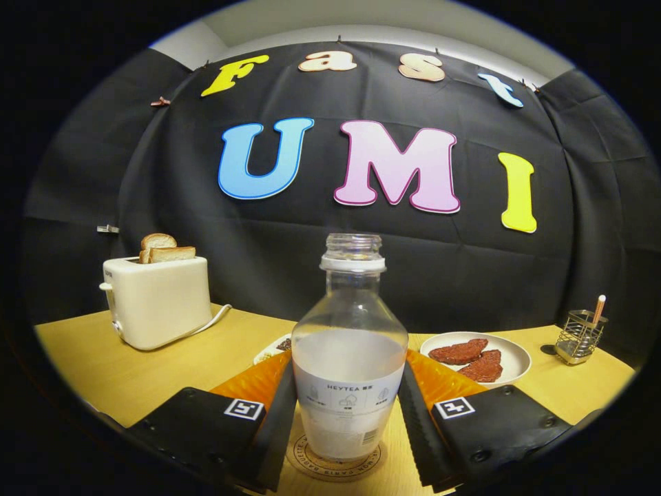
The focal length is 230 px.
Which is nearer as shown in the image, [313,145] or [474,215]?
[474,215]

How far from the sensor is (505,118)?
482 mm

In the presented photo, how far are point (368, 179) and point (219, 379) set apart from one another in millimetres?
575

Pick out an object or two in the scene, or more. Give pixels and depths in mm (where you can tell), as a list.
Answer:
- cream toaster (158, 310)
- white plate (518, 355): 240 mm
- small white dish (273, 350)
- clear uncapped bottle (349, 359)
- wire holder (580, 336)
- round coaster (332, 466)

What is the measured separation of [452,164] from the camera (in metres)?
0.519

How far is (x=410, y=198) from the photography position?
53.7cm

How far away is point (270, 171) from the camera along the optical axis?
1.960 ft

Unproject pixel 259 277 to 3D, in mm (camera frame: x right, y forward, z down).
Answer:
(-200, 604, 91)

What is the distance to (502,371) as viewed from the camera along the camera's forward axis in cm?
22.1

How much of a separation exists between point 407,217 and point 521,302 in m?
0.478

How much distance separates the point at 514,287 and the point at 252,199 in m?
0.822

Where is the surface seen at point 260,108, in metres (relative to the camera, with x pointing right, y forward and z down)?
(-0.255, 0.610, -0.552)

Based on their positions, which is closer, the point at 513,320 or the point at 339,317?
the point at 339,317

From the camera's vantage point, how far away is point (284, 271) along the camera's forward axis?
1.940 feet

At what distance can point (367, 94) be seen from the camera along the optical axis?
1.828 feet

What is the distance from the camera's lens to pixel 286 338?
0.333 meters

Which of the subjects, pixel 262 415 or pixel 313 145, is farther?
pixel 313 145

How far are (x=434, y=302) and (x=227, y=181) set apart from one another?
2.357ft
